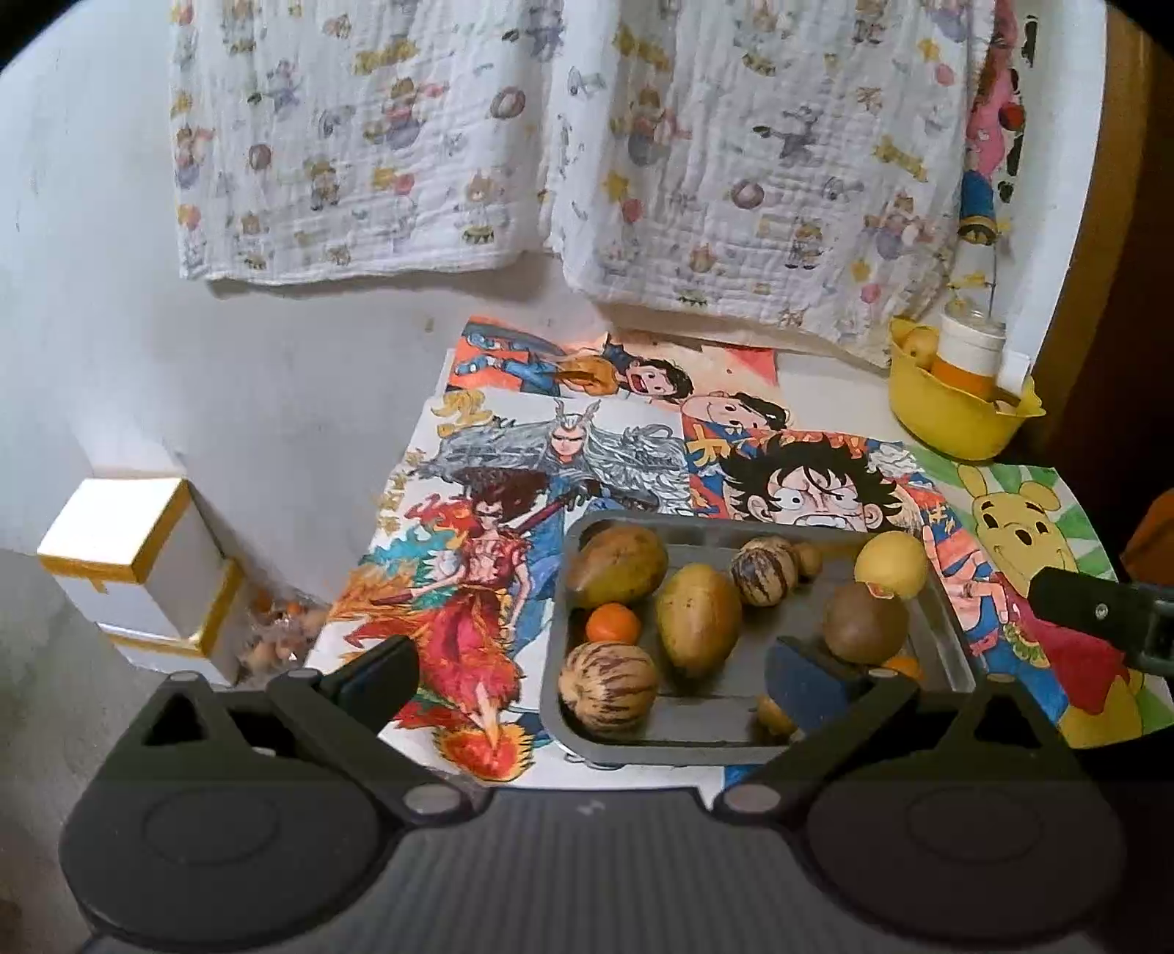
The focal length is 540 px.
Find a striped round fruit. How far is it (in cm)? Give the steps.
Pixel: (608, 686)
Edge pixels: (564, 666), (651, 707)
Size in the image = sqrt((651 - 564)^2 + (707 - 666)^2) = 96 px
True size ≈ 5.2 cm
Distance from the camera = focal length * true size / size in the image = 540 * 5.2 / 96 = 29.2 cm
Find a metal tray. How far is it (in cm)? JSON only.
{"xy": [946, 646], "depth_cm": 33.5}
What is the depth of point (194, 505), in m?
0.835
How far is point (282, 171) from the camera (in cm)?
46.8
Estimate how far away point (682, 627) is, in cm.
31.0
